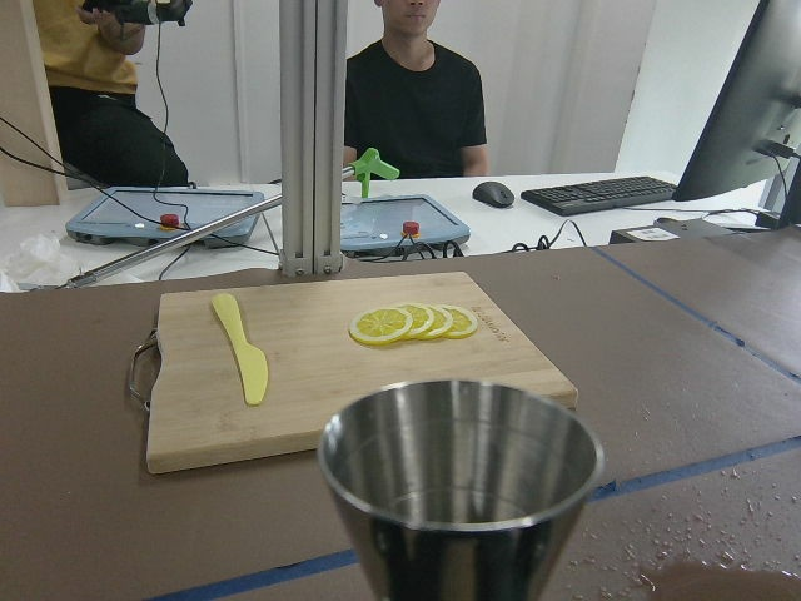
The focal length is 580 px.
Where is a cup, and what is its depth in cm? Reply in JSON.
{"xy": [459, 481], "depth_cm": 14.6}
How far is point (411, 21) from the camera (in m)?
1.484
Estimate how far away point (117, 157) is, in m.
1.325
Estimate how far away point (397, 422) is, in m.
0.135
